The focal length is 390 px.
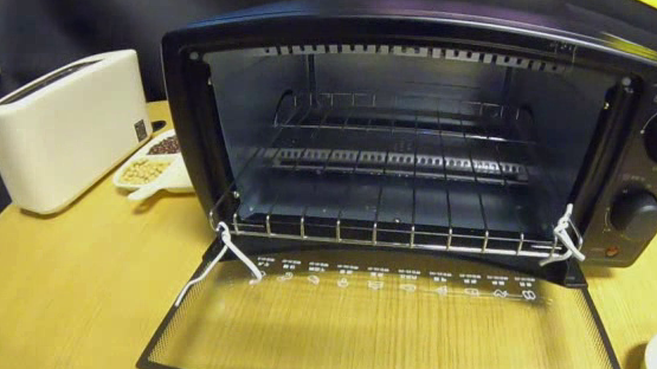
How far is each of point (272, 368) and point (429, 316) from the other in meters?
0.11

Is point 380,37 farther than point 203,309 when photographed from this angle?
No

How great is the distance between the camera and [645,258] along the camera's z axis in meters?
0.26

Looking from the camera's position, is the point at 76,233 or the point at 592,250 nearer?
the point at 592,250

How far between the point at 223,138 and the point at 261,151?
2.84 inches

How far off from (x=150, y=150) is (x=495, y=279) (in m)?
0.43

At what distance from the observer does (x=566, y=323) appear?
21.6 cm

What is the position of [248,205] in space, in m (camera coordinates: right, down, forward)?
(-0.063, 0.017, 0.298)

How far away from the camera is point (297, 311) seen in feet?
0.83

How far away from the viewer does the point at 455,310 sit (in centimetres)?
24.0

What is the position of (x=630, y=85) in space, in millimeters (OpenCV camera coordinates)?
(160, -73, 161)

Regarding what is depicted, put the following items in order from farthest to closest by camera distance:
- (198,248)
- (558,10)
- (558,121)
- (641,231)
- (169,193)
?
(558,10) → (169,193) → (198,248) → (558,121) → (641,231)

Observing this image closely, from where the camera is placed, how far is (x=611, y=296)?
0.23 m

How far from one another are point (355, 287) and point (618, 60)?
0.788 feet

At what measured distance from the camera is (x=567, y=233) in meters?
0.23

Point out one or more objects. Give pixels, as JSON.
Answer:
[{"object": "open toaster oven", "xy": [425, 138]}]

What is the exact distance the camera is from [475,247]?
23.2 cm

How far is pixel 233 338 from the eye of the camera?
0.774 feet
